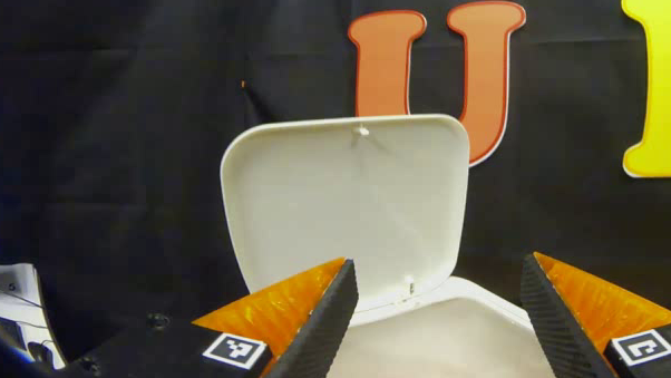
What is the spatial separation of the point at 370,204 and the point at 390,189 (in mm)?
20

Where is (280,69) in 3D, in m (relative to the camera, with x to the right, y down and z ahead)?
(-0.126, -0.270, 0.704)

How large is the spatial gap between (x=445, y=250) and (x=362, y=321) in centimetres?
10.8

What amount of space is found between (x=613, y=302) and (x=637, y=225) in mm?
432

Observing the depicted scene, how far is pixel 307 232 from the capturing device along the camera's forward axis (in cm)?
25.8

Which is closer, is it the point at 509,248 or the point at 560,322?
the point at 560,322

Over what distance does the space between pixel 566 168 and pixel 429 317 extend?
0.30 metres

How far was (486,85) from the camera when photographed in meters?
0.46

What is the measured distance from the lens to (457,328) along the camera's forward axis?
0.32m

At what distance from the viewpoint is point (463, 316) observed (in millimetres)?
311

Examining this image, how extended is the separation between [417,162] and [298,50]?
20.08 inches

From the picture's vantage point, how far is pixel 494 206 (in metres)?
0.51

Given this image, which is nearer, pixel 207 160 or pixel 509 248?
pixel 509 248

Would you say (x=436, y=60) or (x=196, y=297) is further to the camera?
(x=196, y=297)

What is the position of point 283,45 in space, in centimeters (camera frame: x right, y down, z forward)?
(-12.3, -32.5, 68.4)

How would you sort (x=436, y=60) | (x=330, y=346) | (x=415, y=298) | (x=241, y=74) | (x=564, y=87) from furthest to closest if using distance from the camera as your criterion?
(x=241, y=74), (x=436, y=60), (x=564, y=87), (x=415, y=298), (x=330, y=346)

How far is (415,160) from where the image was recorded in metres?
0.26

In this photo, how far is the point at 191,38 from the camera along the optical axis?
667 mm

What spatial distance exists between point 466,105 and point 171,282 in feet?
2.64

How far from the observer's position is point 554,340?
0.300 ft

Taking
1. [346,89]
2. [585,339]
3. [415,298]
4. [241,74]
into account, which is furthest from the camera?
[241,74]

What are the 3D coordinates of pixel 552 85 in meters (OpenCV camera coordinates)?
(0.289, -0.154, 0.396)

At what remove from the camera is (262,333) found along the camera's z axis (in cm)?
10.1
